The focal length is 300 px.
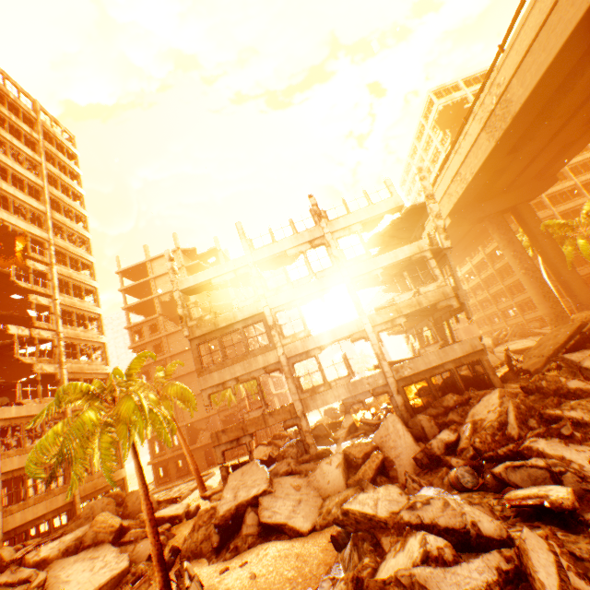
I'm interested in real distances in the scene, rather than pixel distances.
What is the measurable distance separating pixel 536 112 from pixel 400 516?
25222mm

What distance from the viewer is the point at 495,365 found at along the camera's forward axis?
24.6m

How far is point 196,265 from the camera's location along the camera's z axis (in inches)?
1795

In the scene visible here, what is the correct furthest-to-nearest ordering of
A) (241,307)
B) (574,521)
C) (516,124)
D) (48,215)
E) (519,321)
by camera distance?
1. (519,321)
2. (48,215)
3. (516,124)
4. (241,307)
5. (574,521)

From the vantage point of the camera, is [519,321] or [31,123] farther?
[519,321]

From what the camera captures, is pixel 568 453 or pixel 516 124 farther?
pixel 516 124

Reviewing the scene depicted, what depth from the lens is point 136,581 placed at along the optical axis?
40.4 feet

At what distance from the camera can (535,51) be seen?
16000 millimetres

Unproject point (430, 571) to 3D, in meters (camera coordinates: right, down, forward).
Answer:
(1.94, 3.94, 4.21)

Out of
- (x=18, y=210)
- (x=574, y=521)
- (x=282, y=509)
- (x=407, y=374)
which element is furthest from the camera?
(x=18, y=210)

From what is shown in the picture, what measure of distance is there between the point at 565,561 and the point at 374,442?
363 inches

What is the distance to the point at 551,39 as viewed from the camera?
594 inches

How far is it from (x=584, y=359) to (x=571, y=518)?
756cm

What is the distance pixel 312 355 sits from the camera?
16.3m

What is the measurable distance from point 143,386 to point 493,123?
33404 mm

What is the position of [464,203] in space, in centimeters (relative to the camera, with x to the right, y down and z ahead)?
(1658, -899, 2892)

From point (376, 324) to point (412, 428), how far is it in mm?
5277

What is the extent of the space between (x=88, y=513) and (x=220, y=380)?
10.2 metres

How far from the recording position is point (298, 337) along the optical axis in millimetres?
16703

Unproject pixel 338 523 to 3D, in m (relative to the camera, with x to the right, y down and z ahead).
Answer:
(1.08, 5.64, 7.30)

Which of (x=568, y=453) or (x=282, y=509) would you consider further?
(x=282, y=509)

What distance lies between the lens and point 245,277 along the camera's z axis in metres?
20.0

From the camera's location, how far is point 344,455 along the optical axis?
12.9 m
